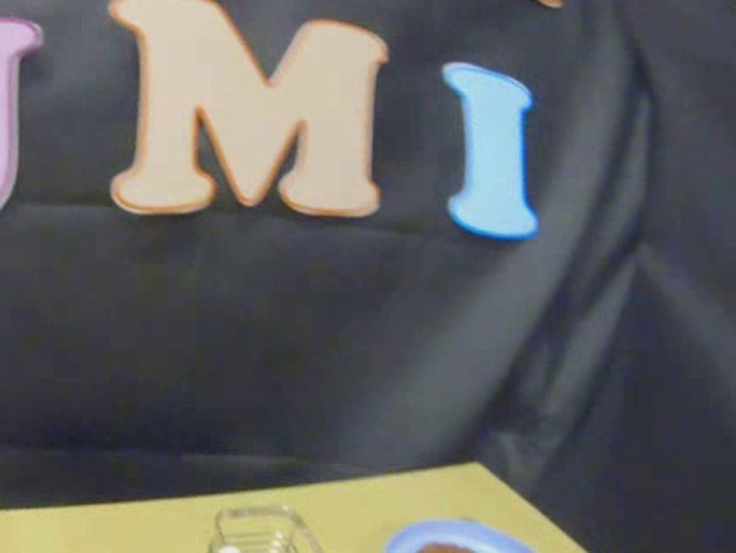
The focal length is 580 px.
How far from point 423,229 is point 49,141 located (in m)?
0.479

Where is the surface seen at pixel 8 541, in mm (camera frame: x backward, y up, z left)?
(-374, -254, 296)

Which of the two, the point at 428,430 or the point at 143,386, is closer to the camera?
the point at 143,386

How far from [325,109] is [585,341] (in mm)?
631

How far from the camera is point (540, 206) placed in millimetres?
930

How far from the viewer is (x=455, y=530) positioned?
55.7cm

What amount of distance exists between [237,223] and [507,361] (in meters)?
0.480

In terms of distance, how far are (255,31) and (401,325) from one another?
46.2cm

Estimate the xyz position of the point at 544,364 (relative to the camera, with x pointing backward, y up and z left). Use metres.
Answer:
(-0.970, -0.142, -0.310)

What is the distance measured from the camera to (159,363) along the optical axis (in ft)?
2.056

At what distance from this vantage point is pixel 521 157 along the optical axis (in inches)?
35.41

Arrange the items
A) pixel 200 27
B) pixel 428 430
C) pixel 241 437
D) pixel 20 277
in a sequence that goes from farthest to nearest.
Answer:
pixel 428 430, pixel 241 437, pixel 200 27, pixel 20 277

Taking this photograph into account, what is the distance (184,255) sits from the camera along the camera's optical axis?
2.066 feet

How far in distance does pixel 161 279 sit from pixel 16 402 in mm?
229

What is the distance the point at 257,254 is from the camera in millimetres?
677

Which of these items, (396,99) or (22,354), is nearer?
(22,354)

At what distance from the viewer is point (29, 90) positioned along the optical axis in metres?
0.513

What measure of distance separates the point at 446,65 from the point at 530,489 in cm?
76.6

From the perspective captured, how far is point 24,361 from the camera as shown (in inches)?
21.33

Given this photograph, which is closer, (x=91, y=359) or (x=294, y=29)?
(x=91, y=359)

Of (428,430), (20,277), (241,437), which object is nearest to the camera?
(20,277)

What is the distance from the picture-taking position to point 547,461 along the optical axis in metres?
0.976

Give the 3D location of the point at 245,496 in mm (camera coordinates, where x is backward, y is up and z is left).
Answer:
(-558, -261, 120)
